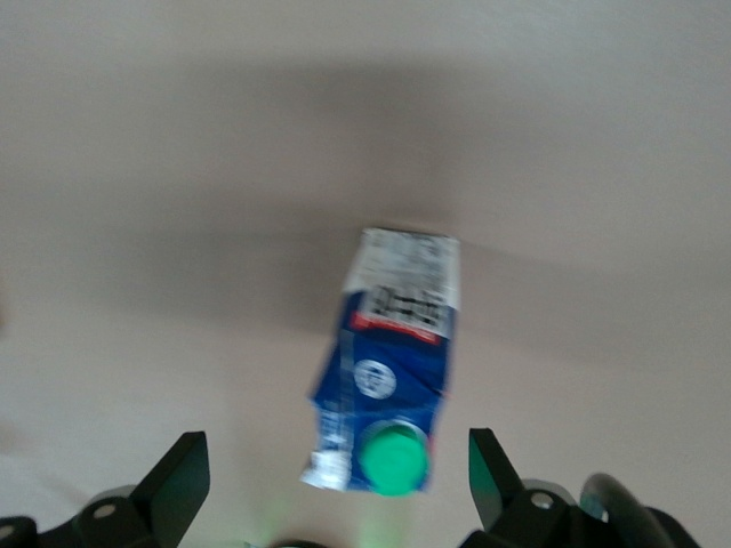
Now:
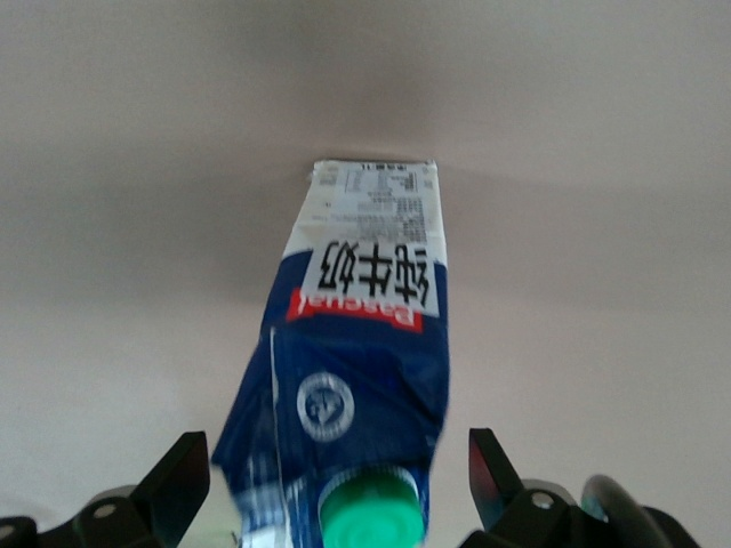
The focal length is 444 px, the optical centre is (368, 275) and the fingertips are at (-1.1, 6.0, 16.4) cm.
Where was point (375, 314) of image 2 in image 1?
[406, 330]
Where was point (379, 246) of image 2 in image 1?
[412, 291]
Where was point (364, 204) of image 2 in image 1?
[402, 263]
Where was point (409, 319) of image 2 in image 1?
[427, 335]
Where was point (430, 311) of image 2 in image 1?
[441, 333]
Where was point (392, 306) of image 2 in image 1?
[417, 327]
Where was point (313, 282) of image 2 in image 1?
[367, 308]
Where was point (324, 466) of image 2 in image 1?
[371, 413]
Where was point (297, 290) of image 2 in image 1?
[355, 312]
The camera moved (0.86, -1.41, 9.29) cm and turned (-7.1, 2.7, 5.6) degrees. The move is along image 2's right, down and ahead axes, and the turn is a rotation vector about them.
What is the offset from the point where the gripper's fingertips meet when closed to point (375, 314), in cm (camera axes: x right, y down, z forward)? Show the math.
Same point in image 1: (406, 330)
Lens distortion: small
Corrected for the turn = (406, 330) rotated by (7.1, -2.7, -5.6) degrees = (387, 272)
Parallax in y = 272 − 314 = -42 px
Pixels from centre = 272 − 275 = -3 px
Depth = (focal length × move down − pixels from centre × move ahead) / parallax = (444 × (-1.41) − (-3) × 9.29) / (-42) = (-626.04 − (-27.87)) / (-42) = -598.17 / (-42) = 14.2 cm
Right of the camera = (x − centre x) × depth / focal length = (375 − 368) × 14.2 / 444 = 0.2 cm
Down from the camera = (y − centre y) × depth / focal length = (314 − 275) × 14.2 / 444 = 1.2 cm
From the fingertips = (right, down, depth) − fingertips = (0.2, 1.2, 14.2) − (-1.1, 6.0, 16.4) = (1.3, -4.8, -2.2) cm
Between the fingers? no
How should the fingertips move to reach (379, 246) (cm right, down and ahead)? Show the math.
Same point in image 1: (412, 291)
Lens distortion: small
Corrected for the turn = (412, 291) rotated by (7.1, -2.7, -5.6) degrees = (390, 233)
Parallax in y = 233 − 246 = -13 px
Pixels from centre = 233 − 275 = -42 px
Depth = (focal length × move down − pixels from centre × move ahead) / parallax = (444 × (-1.41) − (-42) × 9.29) / (-13) = (-626.04 − (-390.18)) / (-13) = -235.86 / (-13) = 18.1 cm
Right of the camera = (x − centre x) × depth / focal length = (379 − 368) × 18.1 / 444 = 0.4 cm
Down from the camera = (y − centre y) × depth / focal length = (246 − 275) × 18.1 / 444 = -1.2 cm
From the fingertips = (right, down, depth) − fingertips = (0.4, -1.2, 18.1) − (-1.1, 6.0, 16.4) = (1.5, -7.2, 1.7) cm
Between the fingers? no
